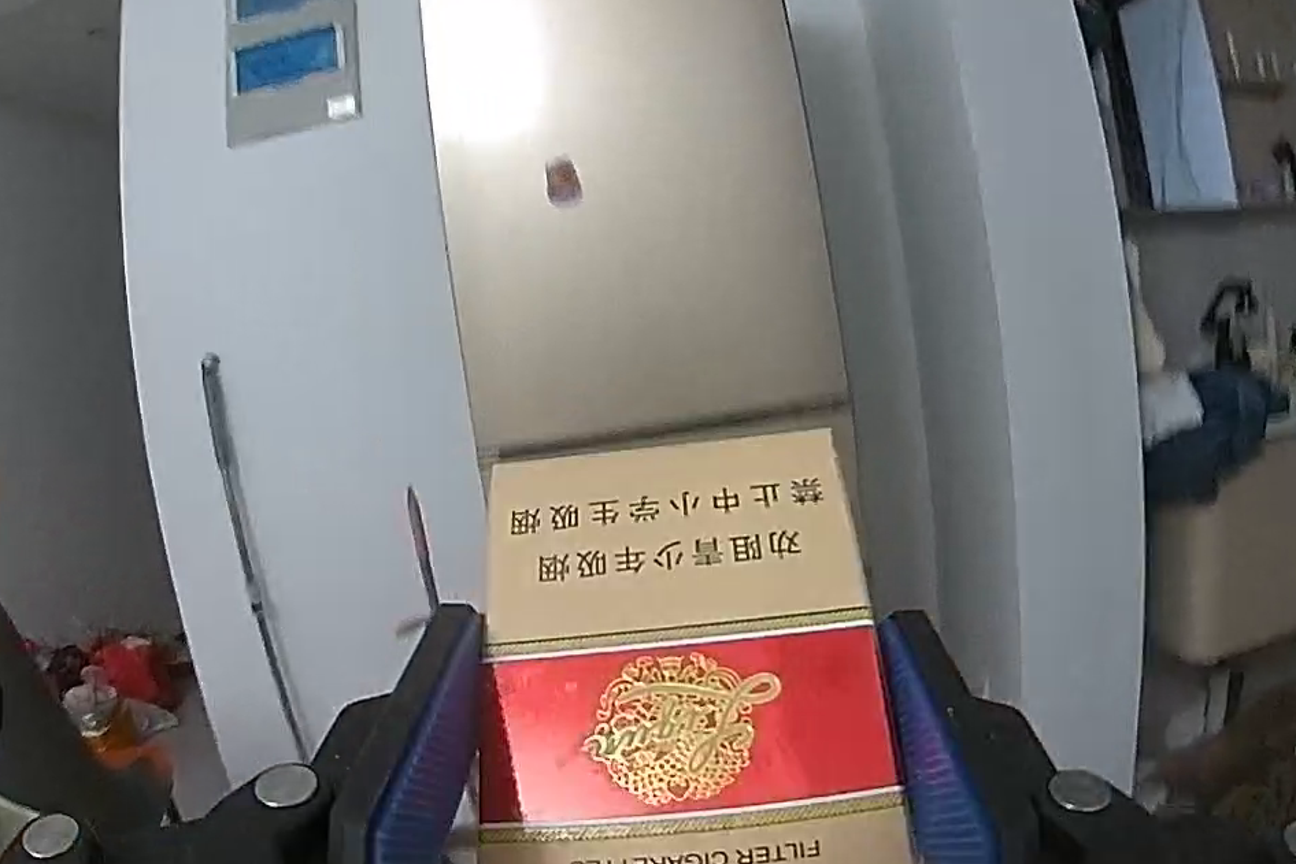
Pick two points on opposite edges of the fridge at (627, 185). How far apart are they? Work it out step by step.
Real size ≈ 50.6 cm
Opposite edges: (444, 211), (811, 159)
Size in pixels = √((811 - 444)² + (211 - 159)²) = 371 px
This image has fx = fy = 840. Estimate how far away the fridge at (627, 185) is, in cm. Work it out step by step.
Distance = focal length × real size / size in pixels = 840 × 50.6 / 371 = 114.6 cm
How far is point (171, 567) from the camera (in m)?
1.663
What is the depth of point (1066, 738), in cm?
125.6
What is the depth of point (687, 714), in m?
0.104
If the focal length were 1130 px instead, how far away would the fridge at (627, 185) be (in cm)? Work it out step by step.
Distance = focal length × real size / size in pixels = 1130 × 50.6 / 371 = 154.1 cm
